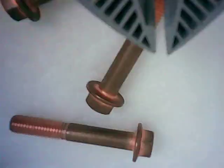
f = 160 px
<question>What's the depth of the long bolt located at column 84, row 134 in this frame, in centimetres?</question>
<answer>14.5 centimetres.</answer>
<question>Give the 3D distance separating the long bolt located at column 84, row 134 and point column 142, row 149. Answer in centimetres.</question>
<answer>5.2 centimetres.</answer>
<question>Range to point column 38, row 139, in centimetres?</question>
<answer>15.8 centimetres.</answer>
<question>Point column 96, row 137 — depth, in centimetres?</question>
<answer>14.4 centimetres.</answer>
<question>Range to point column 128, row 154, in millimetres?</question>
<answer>156 millimetres.</answer>
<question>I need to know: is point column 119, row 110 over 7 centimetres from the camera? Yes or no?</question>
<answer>Yes.</answer>
